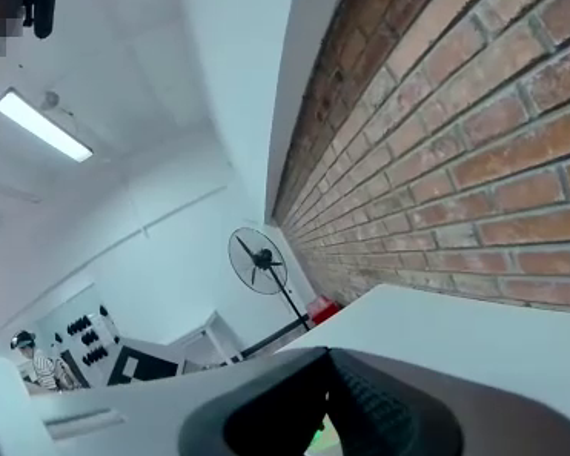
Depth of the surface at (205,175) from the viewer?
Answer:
10.2 feet
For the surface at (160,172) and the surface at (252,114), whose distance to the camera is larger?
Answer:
the surface at (160,172)
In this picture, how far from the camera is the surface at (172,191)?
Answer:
10.0 feet
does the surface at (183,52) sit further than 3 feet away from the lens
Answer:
yes
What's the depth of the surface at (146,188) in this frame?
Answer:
10.0 feet
